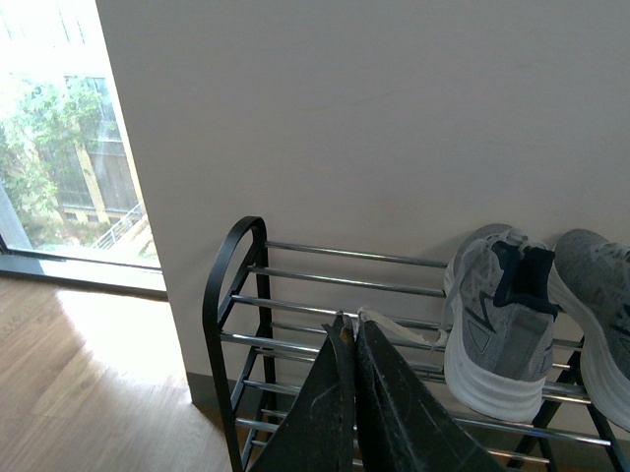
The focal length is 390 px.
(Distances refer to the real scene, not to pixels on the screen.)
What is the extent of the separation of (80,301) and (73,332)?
0.520 ft

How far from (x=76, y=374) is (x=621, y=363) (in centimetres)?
120.9

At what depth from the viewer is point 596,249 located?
16.63 inches

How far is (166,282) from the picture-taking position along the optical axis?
2.168ft

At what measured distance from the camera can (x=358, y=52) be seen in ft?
1.405

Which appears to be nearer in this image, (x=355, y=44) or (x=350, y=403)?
(x=350, y=403)

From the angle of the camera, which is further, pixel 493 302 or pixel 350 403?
pixel 493 302

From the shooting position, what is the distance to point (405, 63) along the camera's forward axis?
1.401ft

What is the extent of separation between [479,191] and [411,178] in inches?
3.37

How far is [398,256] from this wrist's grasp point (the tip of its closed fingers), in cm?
45.8

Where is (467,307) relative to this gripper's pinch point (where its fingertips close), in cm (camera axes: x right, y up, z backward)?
(12.8, -3.8, -24.9)

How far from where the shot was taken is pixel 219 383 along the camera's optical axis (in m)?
0.450

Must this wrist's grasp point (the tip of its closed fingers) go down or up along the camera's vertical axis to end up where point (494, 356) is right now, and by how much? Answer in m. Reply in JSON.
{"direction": "down", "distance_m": 0.067}

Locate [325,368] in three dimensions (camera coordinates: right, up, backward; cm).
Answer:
(0.2, -2.5, -7.7)

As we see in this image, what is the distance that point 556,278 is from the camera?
458 millimetres

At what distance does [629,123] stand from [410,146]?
0.234 metres

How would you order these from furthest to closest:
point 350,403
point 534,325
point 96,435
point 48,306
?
point 48,306
point 96,435
point 534,325
point 350,403

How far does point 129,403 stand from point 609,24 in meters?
1.152

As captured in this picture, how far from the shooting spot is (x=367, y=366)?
0.080 metres

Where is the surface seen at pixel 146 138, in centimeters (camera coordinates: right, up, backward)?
(-22.7, 14.0, -52.7)

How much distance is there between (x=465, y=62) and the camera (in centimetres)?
41.7

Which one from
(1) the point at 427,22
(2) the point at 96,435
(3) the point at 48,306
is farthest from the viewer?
(3) the point at 48,306

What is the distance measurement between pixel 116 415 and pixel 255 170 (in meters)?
0.786

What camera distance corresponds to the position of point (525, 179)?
473 mm

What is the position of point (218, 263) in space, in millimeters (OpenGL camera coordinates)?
(-97, -22, -395)

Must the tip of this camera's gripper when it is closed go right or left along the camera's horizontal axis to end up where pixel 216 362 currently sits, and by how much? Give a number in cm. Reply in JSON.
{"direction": "left", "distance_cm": 11.6}
